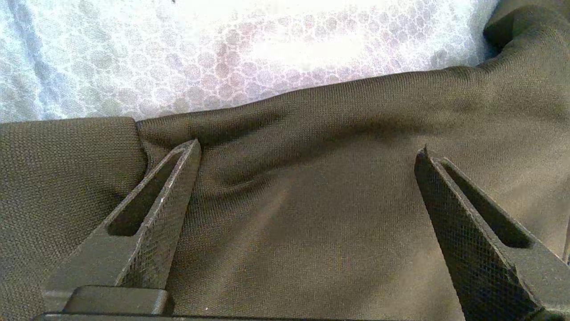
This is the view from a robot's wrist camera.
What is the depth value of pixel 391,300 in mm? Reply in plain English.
Around 145 mm.
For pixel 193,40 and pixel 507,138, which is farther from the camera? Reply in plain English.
pixel 507,138
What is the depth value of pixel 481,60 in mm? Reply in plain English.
It's 184 mm away.
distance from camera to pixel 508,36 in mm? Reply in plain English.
Somewhere near 179 mm.
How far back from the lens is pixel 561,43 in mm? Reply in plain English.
Depth: 154 mm.
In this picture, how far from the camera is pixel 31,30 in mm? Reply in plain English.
Its depth is about 95 mm.
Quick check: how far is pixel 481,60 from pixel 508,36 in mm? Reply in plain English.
Approximately 20 mm.
